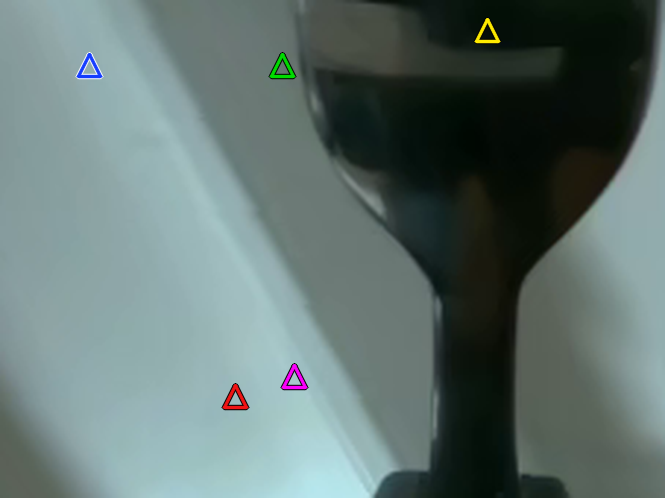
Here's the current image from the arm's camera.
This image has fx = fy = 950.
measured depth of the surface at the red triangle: 197 millimeters
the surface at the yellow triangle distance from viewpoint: 84 millimeters
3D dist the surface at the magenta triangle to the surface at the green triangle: 64 millimeters
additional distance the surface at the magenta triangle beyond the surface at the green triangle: 29 millimeters
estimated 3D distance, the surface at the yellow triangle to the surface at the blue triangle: 114 millimeters
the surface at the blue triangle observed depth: 181 millimeters
